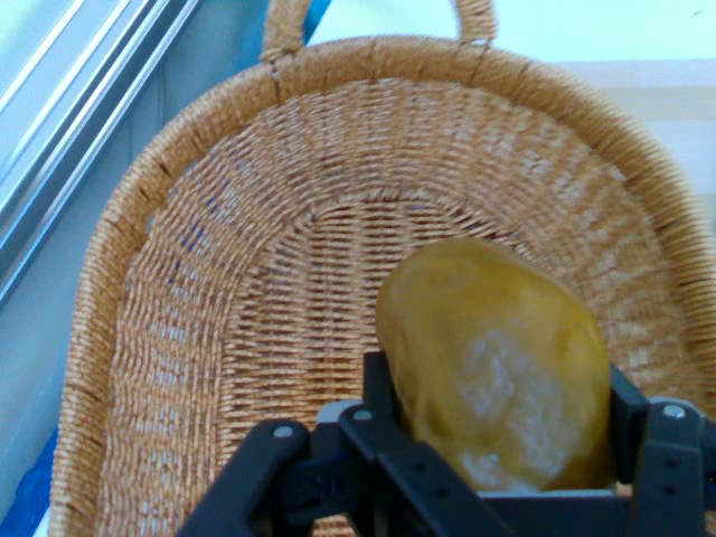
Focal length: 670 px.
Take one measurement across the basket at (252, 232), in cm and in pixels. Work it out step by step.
Actual span ~ 25.8 cm
Opposite edges: (77, 297), (675, 168)
Apparent span = sqrt((675 - 77)**2 + (297 - 168)**2) = 612 px
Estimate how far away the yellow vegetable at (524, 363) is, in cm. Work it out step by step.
Actual span ~ 4.9 cm
Opposite edges: (391, 368), (608, 361)
Apparent span = sqrt((608 - 391)**2 + (368 - 361)**2) = 217 px
Depth = focal length * actual span / apparent span = 670 * 4.9 / 217 = 15.1 cm
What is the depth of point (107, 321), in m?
0.289
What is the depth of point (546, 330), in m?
0.149
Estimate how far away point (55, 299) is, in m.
0.528
